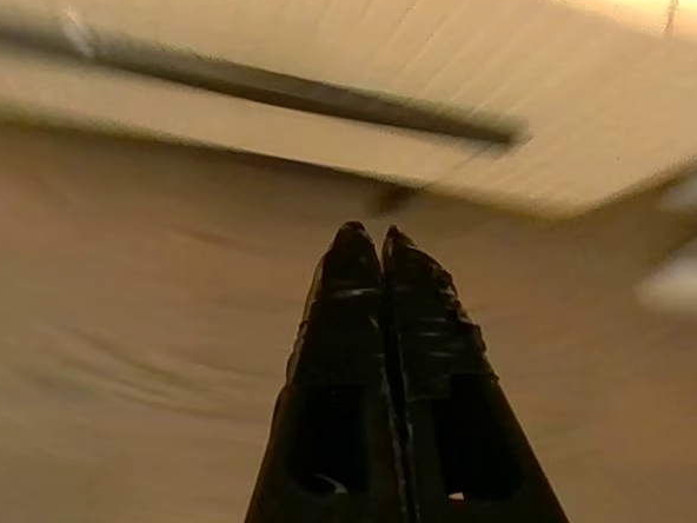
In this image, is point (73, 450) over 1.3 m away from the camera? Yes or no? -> No
